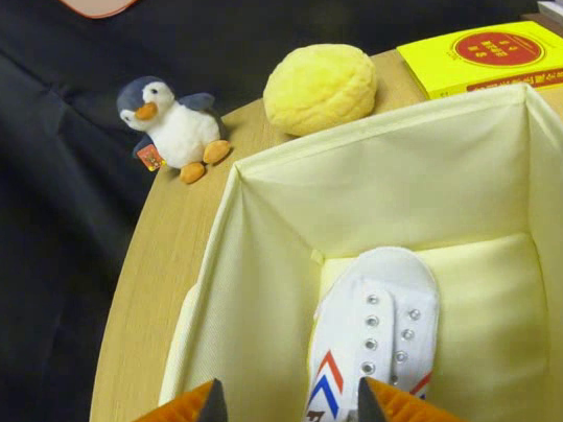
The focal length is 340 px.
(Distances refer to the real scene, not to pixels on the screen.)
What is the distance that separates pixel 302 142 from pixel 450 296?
18.1cm

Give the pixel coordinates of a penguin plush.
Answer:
[171,126]

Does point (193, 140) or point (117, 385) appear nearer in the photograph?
point (117, 385)

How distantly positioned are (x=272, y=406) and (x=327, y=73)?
413 millimetres

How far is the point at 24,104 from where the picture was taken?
29.08 inches

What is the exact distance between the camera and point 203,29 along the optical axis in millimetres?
650

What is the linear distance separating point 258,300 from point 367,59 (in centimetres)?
38.9

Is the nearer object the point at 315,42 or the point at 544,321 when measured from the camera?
the point at 544,321

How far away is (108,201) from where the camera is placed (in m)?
0.951

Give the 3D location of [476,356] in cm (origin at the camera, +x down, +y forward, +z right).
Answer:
(12.2, 20.5, 14.8)

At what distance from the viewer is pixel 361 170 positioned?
0.216m

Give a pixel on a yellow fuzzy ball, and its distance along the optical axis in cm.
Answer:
(319, 89), 40.7 cm

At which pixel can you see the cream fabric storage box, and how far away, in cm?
(385, 126), 18.7 cm

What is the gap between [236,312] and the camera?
0.211 metres

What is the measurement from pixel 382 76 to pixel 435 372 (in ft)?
1.670

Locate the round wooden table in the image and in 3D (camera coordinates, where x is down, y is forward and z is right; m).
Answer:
[156,264], at (0.095, 0.516, -0.201)

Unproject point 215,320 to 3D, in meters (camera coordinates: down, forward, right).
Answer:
(0.075, 0.196, -0.041)

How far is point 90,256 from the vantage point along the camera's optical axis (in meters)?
0.899

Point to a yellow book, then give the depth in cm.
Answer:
(494, 57), 35.7 cm

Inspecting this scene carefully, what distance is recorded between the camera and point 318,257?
1.035 feet

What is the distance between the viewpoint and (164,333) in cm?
40.1

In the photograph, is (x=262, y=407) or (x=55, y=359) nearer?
(x=262, y=407)
